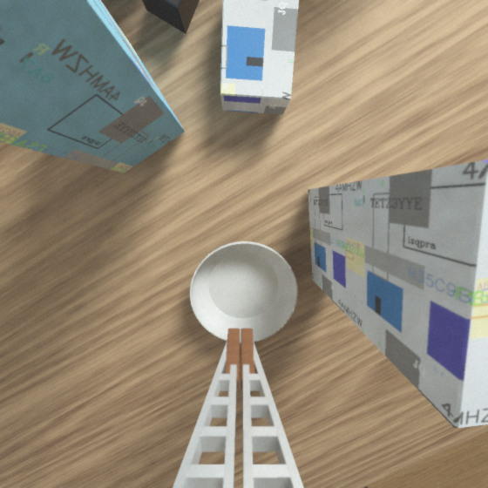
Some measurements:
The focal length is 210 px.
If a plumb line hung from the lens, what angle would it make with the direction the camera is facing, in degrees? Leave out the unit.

11

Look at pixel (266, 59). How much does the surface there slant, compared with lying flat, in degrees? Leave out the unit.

0

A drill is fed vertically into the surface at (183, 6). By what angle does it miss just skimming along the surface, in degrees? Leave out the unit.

1

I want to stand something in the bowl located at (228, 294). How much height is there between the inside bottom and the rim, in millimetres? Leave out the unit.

19

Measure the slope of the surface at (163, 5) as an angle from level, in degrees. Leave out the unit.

90

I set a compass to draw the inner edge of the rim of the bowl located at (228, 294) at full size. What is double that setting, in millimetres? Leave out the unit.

93

